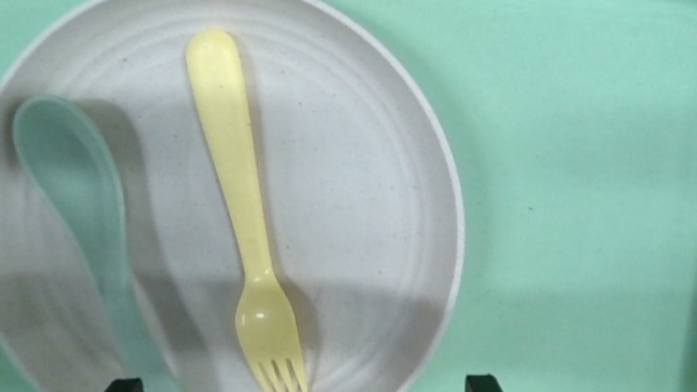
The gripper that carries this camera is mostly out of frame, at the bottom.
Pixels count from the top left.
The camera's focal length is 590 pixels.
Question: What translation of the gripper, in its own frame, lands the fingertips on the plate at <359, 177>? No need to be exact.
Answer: In the end effector's own frame, reaching the plate at <359, 177> takes a move of 18 mm to the right, 51 mm up and 85 mm forward.

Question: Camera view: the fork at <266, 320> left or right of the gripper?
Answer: left

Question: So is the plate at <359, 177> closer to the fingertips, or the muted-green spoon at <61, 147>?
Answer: Go with the plate.

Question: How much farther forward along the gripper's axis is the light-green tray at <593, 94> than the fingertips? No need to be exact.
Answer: Roughly 80 mm.

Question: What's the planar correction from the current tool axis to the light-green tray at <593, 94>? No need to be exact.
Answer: Shift 112 mm to the right and 85 mm up.

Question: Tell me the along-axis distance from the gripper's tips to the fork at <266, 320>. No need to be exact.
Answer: The fork at <266, 320> is 80 mm ahead.

